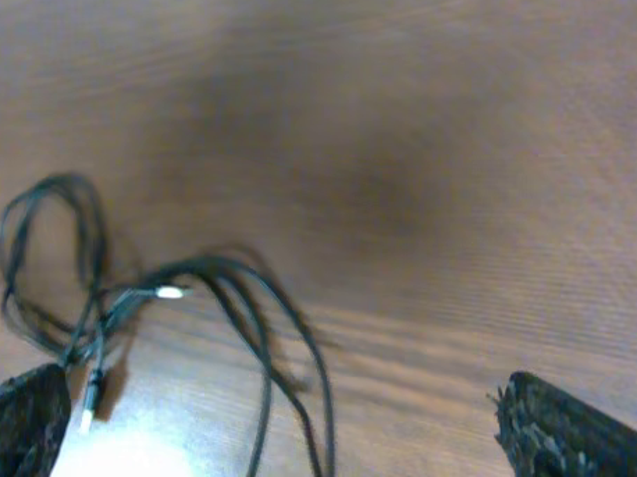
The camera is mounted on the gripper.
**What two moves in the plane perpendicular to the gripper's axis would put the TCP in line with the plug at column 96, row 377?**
11.6 centimeters to the left and 12.3 centimeters down.

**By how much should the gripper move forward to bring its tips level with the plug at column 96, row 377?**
Roughly 13.4 centimeters.

